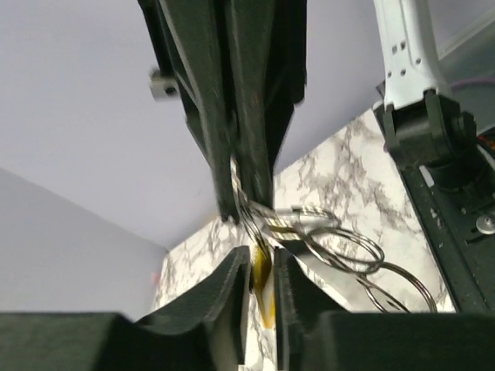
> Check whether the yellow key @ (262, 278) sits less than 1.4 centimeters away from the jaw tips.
No
